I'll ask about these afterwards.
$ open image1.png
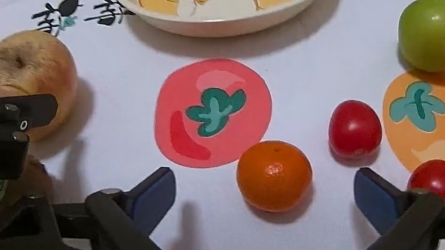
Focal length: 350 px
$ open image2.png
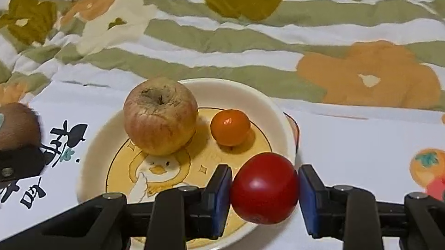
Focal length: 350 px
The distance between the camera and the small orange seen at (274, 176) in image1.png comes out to 15.4 centimetres.
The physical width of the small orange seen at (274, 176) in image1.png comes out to 3.6 centimetres.
